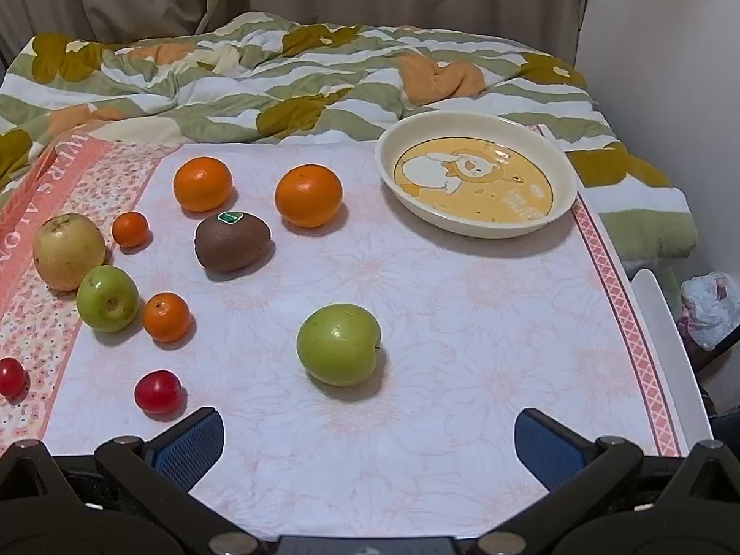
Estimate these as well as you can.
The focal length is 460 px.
Input: Estimate the width of the kiwi: is it above 110 millimeters?
(A) No
(B) Yes
Output: A
Input: Identify the direction, left or right, in which the kiwi must move to be horizontally centred in the picture.
(A) left
(B) right
Output: B
Input: The bowl at pixel <459, 171> doesn't move. Which way, right or left, does the kiwi need to travel in the image to reach it?
(A) right
(B) left
Output: A
Input: Which horizontal direction in the frame leads the cream plate at pixel <405, 135> to the kiwi?
(A) right
(B) left
Output: B
